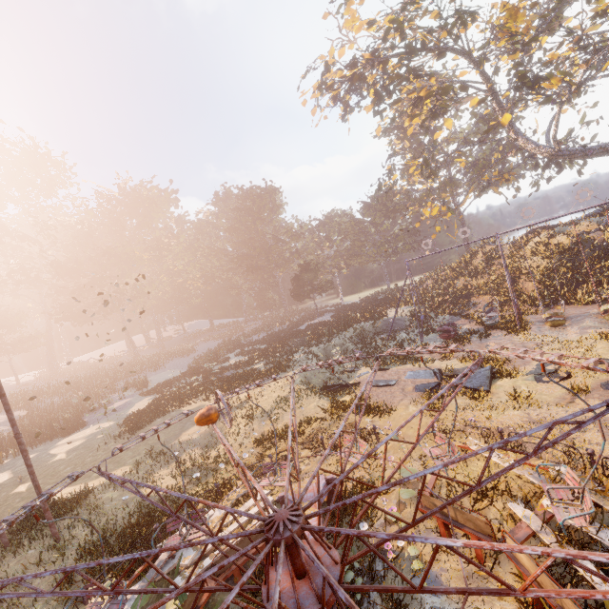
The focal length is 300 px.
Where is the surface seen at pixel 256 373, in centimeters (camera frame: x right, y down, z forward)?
(-386, 554, 2444)

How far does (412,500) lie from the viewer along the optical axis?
8117 mm

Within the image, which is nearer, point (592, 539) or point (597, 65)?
point (592, 539)

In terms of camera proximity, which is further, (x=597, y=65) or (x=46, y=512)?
(x=597, y=65)

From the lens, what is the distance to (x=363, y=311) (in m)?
37.7

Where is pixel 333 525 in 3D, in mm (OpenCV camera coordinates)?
(764, 5824, 8016)

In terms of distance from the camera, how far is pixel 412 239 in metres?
58.9

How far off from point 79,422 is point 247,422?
60.7 ft

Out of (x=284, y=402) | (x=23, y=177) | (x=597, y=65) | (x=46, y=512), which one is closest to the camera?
(x=46, y=512)

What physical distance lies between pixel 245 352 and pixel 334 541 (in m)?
32.6

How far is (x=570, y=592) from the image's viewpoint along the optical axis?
8.41 feet

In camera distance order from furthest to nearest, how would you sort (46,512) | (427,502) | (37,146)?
(37,146) → (46,512) → (427,502)

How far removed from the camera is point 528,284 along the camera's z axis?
2397cm

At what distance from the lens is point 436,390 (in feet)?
46.9

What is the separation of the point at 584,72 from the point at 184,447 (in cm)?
3414

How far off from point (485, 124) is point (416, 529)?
5404 centimetres

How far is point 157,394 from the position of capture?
2808 cm

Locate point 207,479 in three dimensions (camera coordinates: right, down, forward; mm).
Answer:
(-3806, 6881, 12000)

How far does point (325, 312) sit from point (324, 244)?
73.8ft

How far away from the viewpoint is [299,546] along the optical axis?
3881 millimetres

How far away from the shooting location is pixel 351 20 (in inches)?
810

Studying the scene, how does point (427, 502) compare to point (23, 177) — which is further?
point (23, 177)

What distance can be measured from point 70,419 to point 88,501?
2177cm
